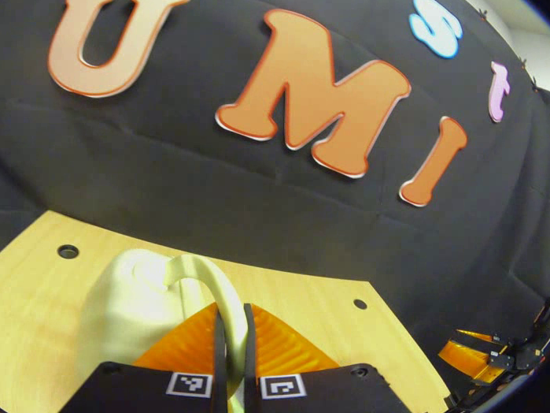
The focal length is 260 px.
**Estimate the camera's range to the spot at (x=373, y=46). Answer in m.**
around 0.431 metres

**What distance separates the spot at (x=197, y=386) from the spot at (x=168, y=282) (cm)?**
around 13.2 centimetres

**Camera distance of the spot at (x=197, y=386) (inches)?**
around 2.3 inches

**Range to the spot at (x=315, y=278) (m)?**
around 0.797 metres

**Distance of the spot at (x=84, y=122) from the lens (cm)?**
around 41.1 centimetres

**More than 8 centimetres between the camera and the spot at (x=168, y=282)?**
yes

